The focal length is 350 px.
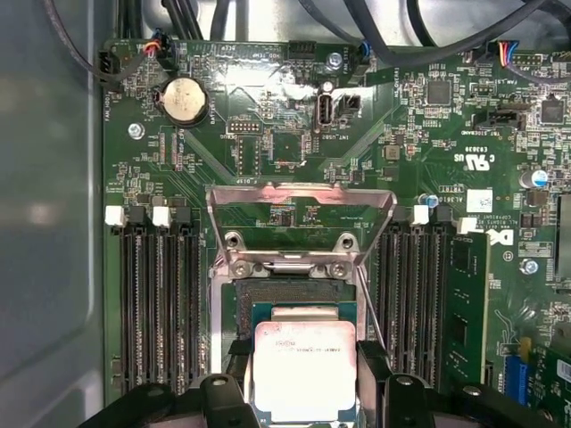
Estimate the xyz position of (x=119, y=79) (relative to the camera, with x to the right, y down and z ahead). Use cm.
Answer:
(-7.2, -6.0, 15.2)

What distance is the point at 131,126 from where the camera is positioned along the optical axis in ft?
0.553

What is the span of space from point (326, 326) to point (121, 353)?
0.339 feet

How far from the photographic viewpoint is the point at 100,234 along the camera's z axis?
0.552ft

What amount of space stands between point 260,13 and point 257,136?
68 mm

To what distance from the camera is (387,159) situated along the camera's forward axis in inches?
6.80

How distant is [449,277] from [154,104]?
0.538 feet

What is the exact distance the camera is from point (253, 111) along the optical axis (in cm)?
17.1

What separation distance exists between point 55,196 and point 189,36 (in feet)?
0.338

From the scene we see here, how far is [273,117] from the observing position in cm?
17.2

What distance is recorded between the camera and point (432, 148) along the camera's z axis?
0.573 ft

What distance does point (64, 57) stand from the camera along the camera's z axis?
0.465 feet

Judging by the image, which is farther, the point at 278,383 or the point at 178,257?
the point at 178,257

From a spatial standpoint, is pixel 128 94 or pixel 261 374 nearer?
pixel 261 374

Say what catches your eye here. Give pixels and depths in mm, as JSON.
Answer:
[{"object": "upright green module", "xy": [464, 304], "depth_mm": 158}, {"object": "open socket", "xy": [294, 291], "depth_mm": 167}, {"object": "cpu", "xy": [305, 369], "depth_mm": 142}]

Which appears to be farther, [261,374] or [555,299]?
[555,299]

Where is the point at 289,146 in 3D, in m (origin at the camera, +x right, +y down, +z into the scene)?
(0.002, -0.035, 0.173)

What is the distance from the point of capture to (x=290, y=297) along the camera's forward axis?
165mm
